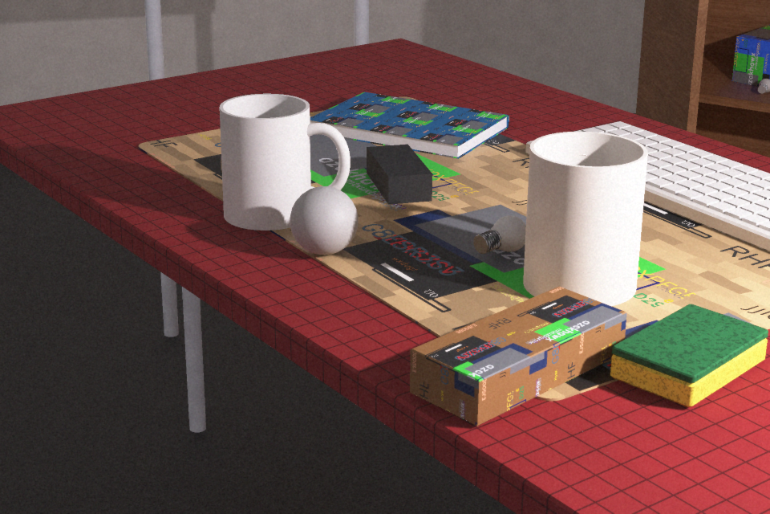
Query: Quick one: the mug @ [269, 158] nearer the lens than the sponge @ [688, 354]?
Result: no
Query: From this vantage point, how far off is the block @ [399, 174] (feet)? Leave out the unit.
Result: 4.1
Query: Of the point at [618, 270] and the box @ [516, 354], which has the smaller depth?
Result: box @ [516, 354]
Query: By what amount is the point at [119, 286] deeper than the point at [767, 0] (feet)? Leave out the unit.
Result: 1.6
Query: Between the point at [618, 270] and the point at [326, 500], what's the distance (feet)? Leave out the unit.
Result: 3.9
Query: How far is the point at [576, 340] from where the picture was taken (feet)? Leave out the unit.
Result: 3.1
